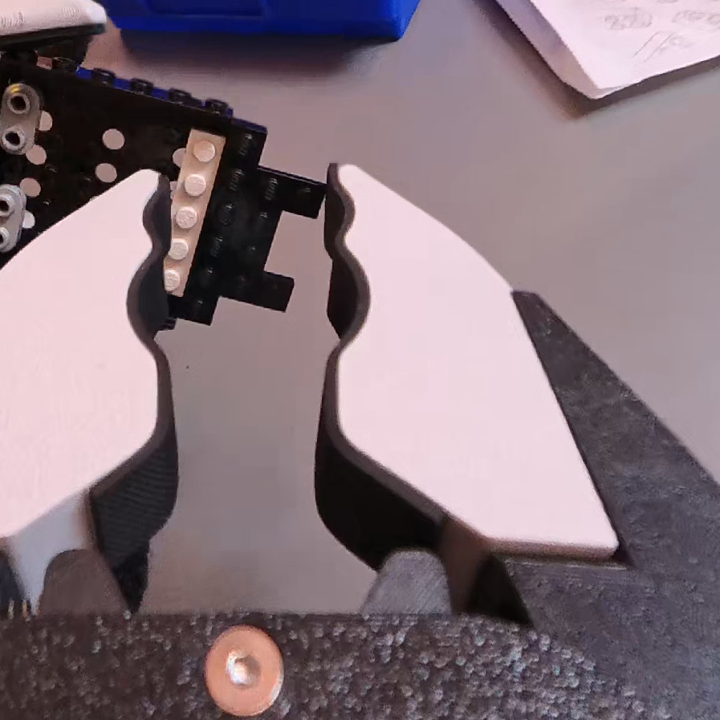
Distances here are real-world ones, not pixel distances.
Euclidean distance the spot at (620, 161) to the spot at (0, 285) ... 22.2 centimetres
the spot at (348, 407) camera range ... 8.0 centimetres
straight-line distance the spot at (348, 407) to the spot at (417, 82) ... 24.1 centimetres
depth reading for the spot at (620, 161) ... 24.4 centimetres
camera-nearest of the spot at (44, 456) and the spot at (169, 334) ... the spot at (44, 456)
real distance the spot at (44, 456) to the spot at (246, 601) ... 14.5 centimetres
